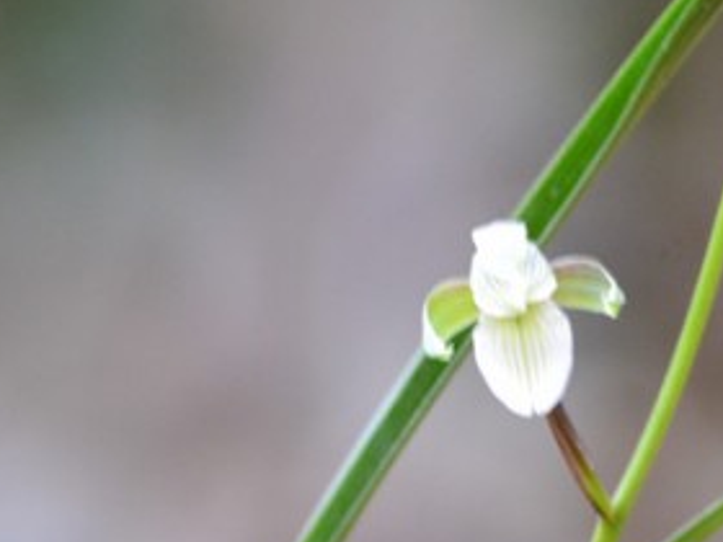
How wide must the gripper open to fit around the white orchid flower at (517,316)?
25mm
